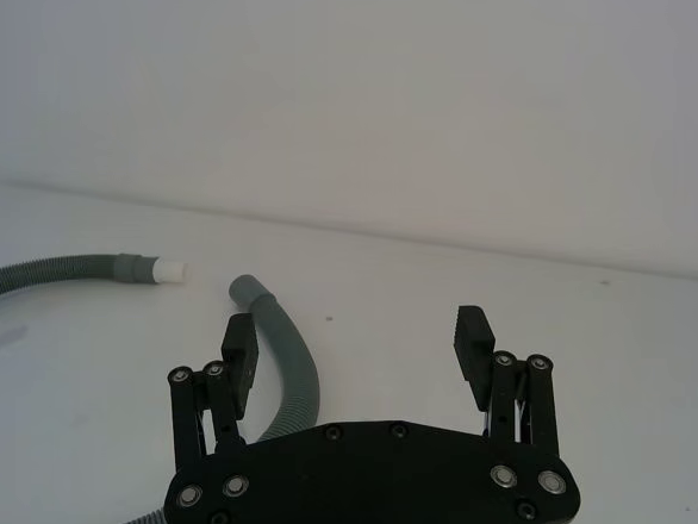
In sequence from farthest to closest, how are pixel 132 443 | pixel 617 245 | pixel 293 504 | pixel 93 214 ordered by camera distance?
pixel 93 214 → pixel 617 245 → pixel 132 443 → pixel 293 504

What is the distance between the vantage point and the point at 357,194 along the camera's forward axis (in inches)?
19.38

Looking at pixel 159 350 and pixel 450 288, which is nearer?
pixel 159 350

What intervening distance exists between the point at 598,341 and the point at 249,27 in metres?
0.410

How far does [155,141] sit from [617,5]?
469 mm

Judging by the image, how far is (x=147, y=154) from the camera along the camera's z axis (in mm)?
553

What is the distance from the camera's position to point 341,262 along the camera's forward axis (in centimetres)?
46.8

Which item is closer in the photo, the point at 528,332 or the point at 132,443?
the point at 132,443

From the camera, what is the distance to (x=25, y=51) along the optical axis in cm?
52.3

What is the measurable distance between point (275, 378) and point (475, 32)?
1.034 ft

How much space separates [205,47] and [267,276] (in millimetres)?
239

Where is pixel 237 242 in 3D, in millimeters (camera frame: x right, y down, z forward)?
(-119, -21, 497)

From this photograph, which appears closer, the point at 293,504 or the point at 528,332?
the point at 293,504

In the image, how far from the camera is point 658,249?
1.417 feet

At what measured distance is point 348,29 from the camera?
0.411 metres

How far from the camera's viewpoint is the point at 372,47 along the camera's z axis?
41.3cm

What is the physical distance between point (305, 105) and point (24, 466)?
1.204 feet

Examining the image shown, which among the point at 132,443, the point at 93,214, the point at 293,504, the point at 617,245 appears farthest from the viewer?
the point at 93,214

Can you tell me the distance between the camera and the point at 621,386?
0.325 meters

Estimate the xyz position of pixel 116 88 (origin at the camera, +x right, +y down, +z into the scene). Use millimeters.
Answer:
(-262, -195, 516)

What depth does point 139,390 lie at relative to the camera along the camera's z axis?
1.061ft

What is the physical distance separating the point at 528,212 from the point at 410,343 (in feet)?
0.584

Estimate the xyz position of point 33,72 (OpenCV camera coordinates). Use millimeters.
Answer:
(-369, -223, 535)
